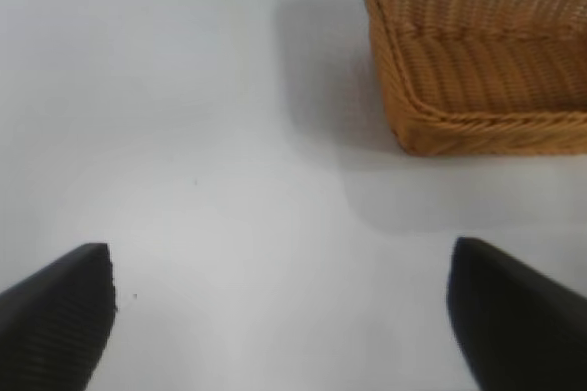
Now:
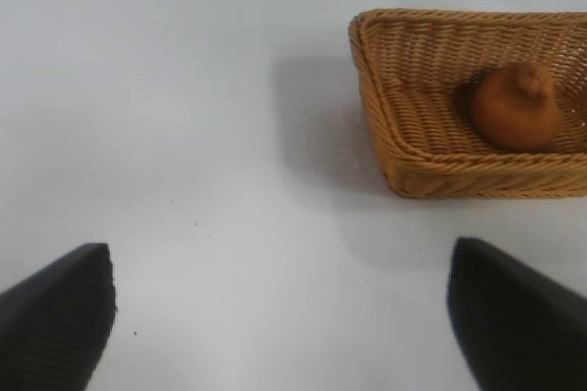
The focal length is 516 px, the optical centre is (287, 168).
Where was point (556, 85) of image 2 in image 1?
[578, 31]
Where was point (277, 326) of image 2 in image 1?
[281, 290]
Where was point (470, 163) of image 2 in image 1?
[488, 123]
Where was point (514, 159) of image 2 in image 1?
[535, 118]
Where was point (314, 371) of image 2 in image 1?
[319, 336]
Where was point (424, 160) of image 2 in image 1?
[439, 120]
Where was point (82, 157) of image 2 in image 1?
[73, 111]
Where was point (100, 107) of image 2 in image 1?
[90, 55]
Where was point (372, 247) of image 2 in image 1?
[379, 208]
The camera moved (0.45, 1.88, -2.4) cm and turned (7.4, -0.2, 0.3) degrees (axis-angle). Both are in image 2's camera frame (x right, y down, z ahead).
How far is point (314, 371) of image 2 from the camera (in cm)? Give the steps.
Match in image 1: (319, 336)
Lens distortion: small
Corrected for the turn = (319, 336) rotated by (-7.4, 0.2, -0.3) degrees = (324, 413)
Disparity in y = 413 - 371 = 42 px
Pixels from centre = 413 - 168 = 245 px
Depth = (focal length · move down - pixels from centre · move ahead) / disparity = (516 · 1.88 - 245 · (-2.4)) / 42 = (970.08 - (-588)) / 42 = 1558.08 / 42 = 37.1 cm
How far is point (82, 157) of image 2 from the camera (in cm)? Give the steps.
Match in image 1: (73, 111)
Lens distortion: small
Corrected for the turn = (73, 111) rotated by (-7.4, 0.2, -0.3) degrees = (76, 179)
Disparity in y = 179 - 157 = 22 px
Pixels from centre = 179 - 168 = 11 px
Depth = (focal length · move down - pixels from centre · move ahead) / disparity = (516 · 1.88 - 11 · (-2.4)) / 22 = (970.08 - (-26.4)) / 22 = 996.48 / 22 = 45.3 cm
